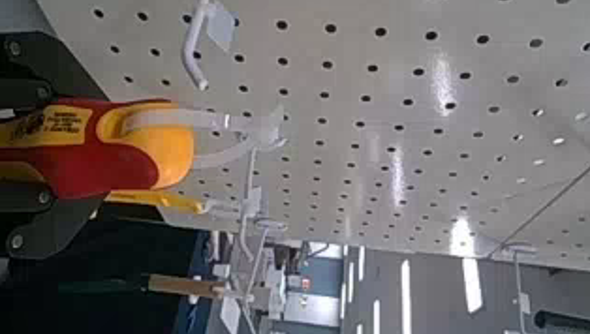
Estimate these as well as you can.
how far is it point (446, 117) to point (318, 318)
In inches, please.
135.5
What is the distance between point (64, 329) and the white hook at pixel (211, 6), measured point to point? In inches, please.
63.7
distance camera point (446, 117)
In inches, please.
11.5
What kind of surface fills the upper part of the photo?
A pale panel with rows of holes
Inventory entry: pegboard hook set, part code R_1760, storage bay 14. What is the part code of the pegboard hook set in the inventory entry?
R_1760
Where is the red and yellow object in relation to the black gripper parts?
It is between the black gripper parts at the left edge of the photo.
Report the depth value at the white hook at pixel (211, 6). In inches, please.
6.3
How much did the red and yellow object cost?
The photo doesn't show a price for it, so I can't tell.
